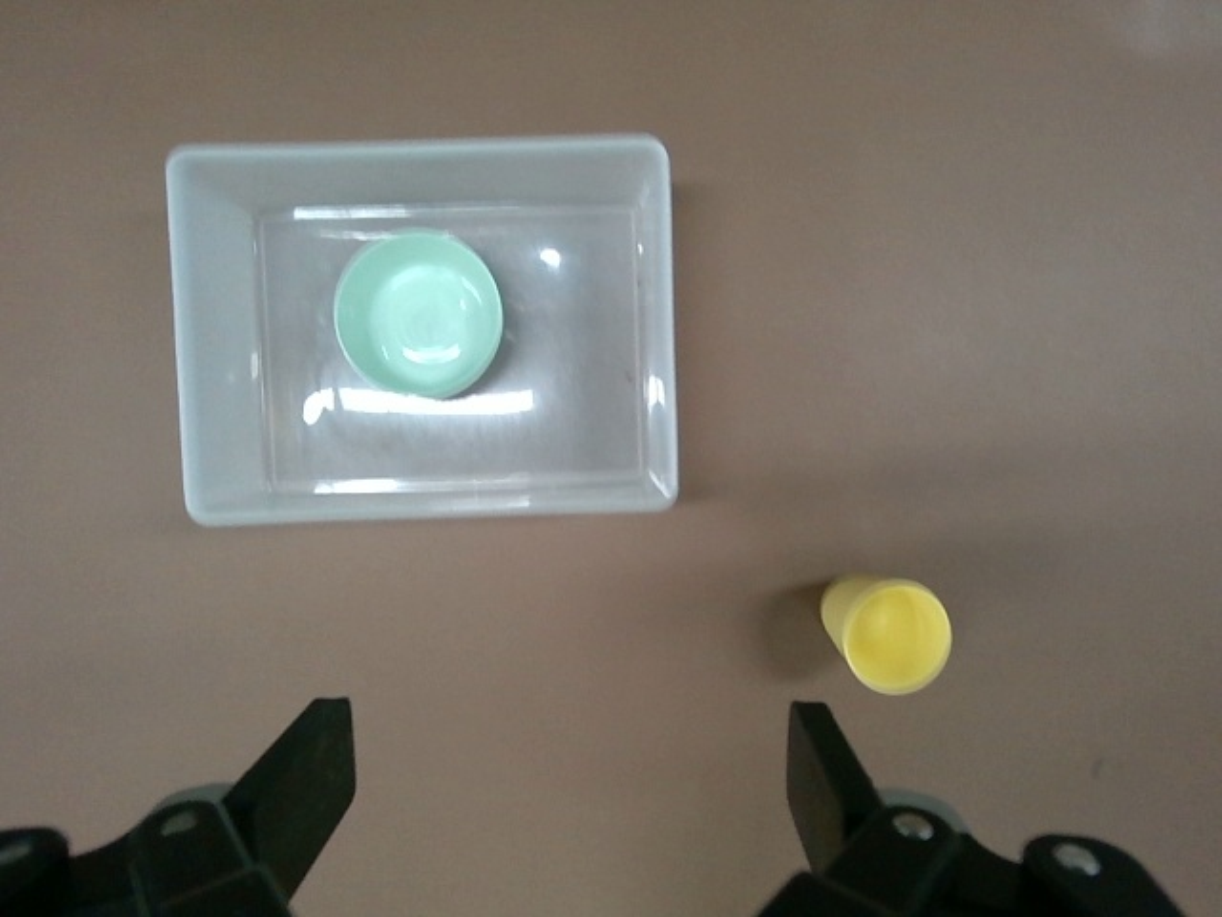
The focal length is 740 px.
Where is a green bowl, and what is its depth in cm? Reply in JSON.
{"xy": [417, 297], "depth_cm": 57.2}
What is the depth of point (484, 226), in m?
0.571
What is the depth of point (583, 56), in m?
0.568
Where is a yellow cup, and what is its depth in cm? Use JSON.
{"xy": [888, 625], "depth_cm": 53.5}
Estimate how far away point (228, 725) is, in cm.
57.9
